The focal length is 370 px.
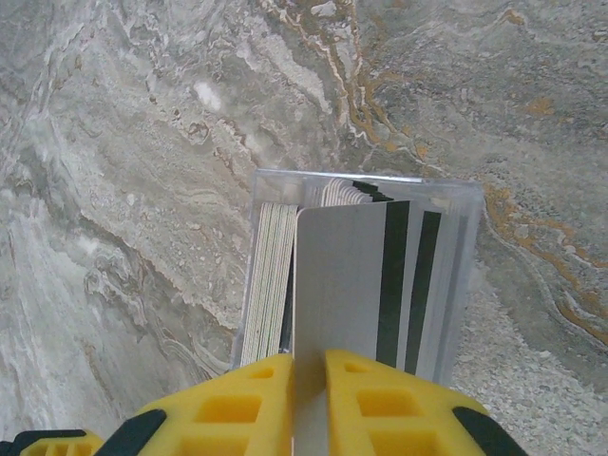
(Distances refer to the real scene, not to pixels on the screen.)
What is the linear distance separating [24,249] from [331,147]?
421mm

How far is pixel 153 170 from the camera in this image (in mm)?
288

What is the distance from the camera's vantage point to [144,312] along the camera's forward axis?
293 millimetres

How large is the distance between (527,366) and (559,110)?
3.97 inches

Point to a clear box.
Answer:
[458,203]

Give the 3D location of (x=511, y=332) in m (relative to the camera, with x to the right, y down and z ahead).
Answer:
(0.084, 0.043, 0.150)

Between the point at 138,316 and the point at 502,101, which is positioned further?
the point at 138,316

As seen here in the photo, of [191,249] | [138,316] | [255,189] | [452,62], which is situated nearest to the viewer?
[452,62]

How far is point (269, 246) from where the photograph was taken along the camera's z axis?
153mm

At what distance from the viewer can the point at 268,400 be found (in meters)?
0.067

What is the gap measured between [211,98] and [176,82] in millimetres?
43

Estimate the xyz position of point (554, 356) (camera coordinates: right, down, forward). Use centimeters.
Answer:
(9.6, 4.9, 14.1)

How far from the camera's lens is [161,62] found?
28.4cm

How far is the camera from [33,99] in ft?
1.376

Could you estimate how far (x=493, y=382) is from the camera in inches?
6.03

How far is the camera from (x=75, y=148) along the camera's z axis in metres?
0.361

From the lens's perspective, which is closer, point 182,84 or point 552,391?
point 552,391

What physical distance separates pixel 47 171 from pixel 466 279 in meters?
0.429
